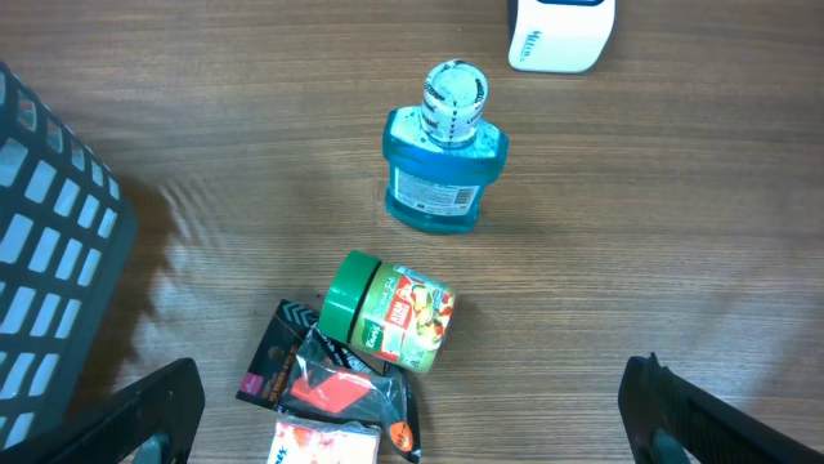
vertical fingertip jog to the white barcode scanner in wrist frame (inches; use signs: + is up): 2.9
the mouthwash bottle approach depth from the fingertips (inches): 6.2
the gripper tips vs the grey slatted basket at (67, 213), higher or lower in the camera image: lower
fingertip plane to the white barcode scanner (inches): 13.8
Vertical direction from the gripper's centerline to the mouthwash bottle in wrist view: up
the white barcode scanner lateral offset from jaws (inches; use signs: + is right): 5.3
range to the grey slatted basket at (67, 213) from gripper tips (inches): 10.8
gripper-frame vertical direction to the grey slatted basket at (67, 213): down
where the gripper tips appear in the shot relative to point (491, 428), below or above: above
